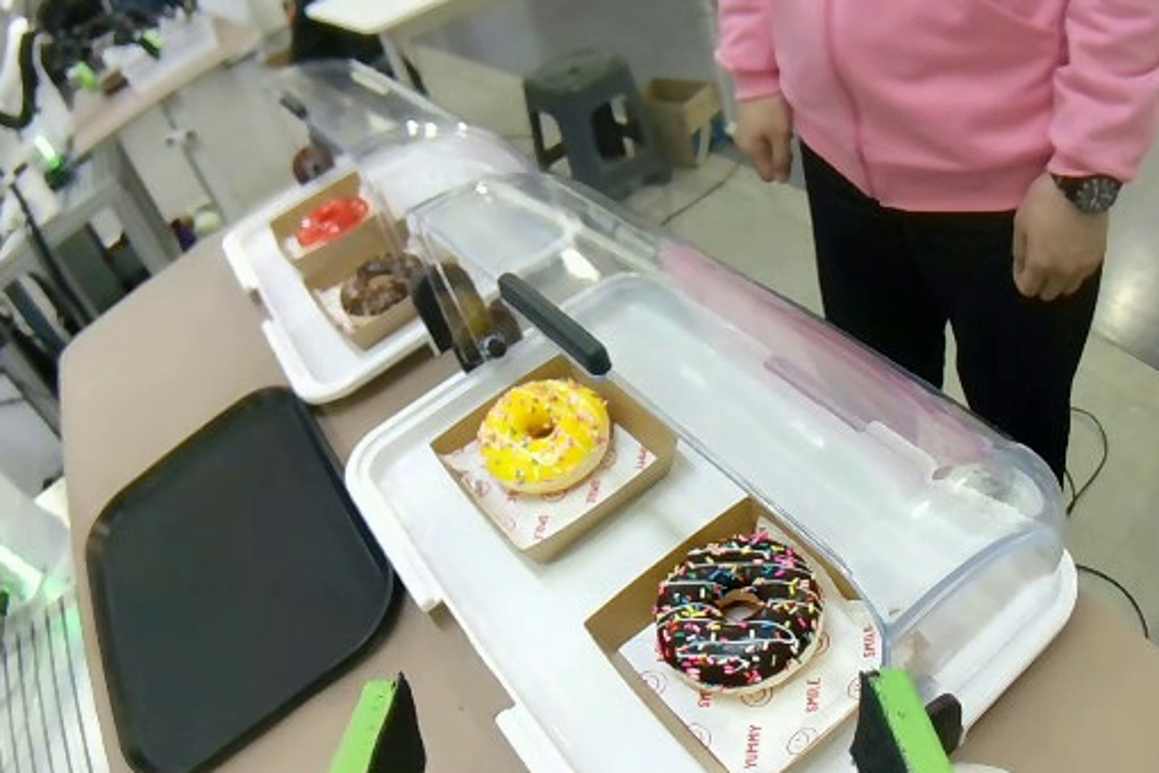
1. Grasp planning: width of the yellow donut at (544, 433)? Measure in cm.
9.1
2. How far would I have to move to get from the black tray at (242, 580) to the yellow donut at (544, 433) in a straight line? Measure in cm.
27.5
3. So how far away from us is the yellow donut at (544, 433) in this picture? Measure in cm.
58.0
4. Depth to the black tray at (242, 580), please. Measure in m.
0.576
